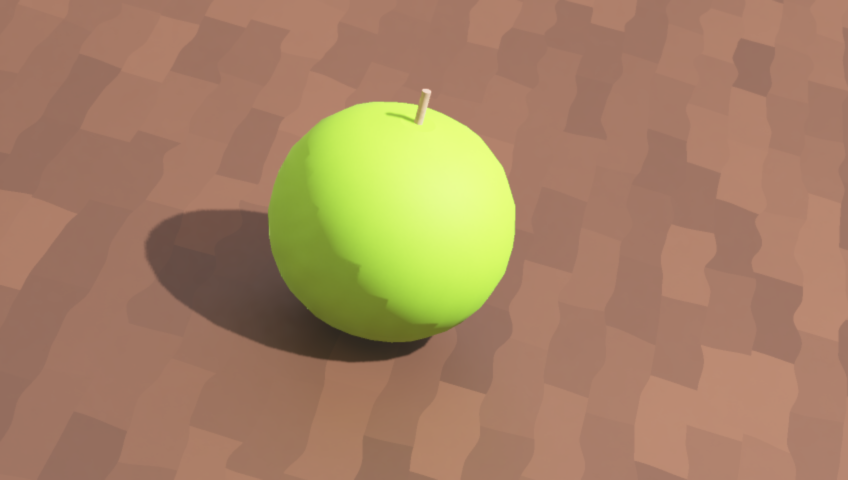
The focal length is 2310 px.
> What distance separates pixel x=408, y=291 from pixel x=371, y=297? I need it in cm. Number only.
1.0
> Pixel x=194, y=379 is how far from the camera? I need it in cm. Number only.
62.5
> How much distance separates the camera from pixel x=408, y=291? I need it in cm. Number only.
63.0
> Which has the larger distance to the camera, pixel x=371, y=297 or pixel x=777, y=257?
pixel x=777, y=257
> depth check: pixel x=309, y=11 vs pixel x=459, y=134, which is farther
pixel x=309, y=11
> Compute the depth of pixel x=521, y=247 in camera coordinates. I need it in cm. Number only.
73.1
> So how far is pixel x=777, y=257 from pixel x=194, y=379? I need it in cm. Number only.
23.1
